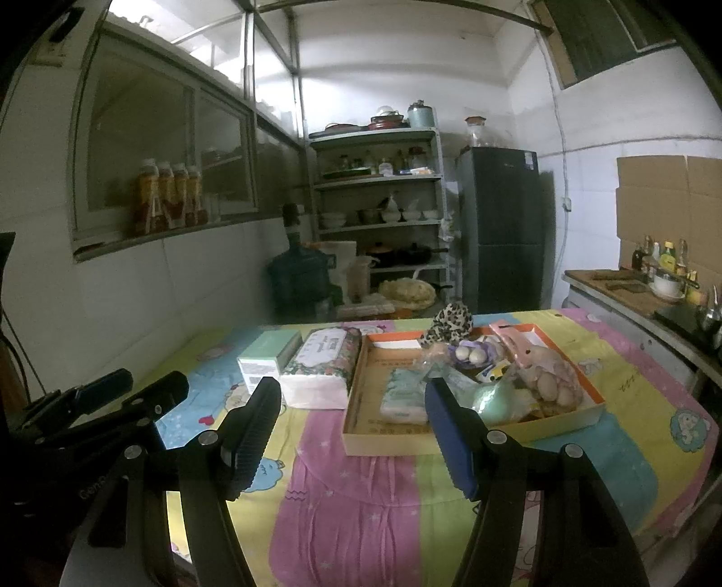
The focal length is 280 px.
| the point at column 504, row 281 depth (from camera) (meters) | 1.88 |
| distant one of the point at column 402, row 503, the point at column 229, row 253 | point at column 229, row 253 |
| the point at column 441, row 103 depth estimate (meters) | 1.90 |
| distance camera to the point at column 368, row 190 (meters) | 2.13 |
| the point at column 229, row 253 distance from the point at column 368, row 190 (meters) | 1.60 |
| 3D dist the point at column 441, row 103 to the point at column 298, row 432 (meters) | 2.68 |
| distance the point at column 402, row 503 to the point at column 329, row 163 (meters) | 2.41 |
